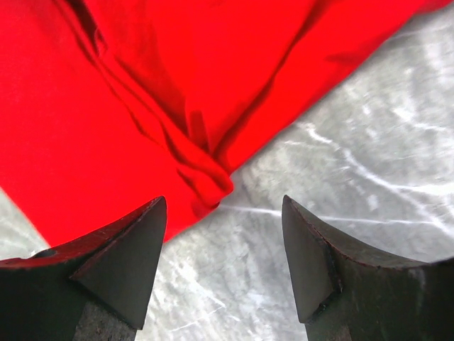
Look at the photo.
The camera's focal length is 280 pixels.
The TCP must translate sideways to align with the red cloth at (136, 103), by 53 millimeters to the left.
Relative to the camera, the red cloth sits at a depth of 168 millimeters.
